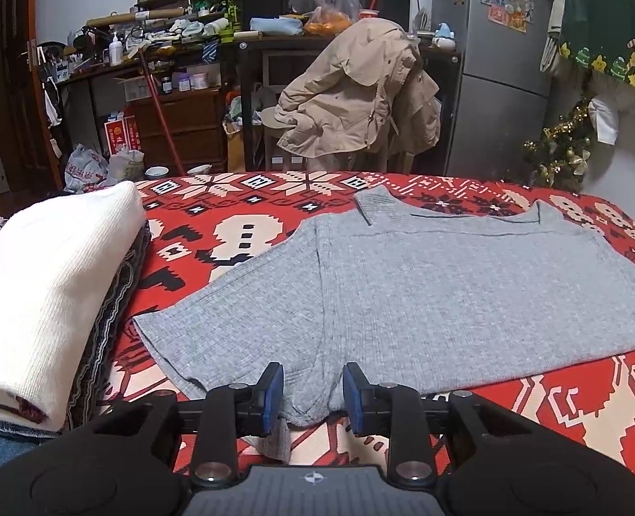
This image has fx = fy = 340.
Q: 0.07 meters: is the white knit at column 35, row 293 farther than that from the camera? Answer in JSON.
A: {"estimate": true}
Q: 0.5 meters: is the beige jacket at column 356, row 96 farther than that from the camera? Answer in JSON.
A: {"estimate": true}
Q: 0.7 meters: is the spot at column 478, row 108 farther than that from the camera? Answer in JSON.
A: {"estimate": true}
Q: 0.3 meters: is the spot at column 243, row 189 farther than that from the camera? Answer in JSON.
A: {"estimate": true}
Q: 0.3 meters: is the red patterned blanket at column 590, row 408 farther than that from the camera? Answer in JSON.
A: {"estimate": false}
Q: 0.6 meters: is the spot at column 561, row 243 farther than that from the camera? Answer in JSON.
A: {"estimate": false}
